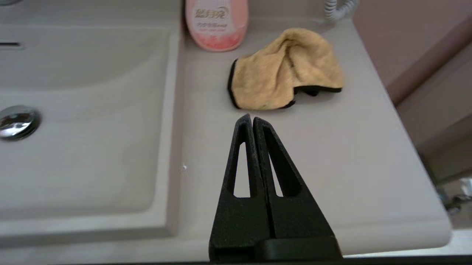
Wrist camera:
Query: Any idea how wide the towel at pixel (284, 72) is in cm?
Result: 10.5 centimeters
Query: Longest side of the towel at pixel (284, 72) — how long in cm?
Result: 17.4 centimeters
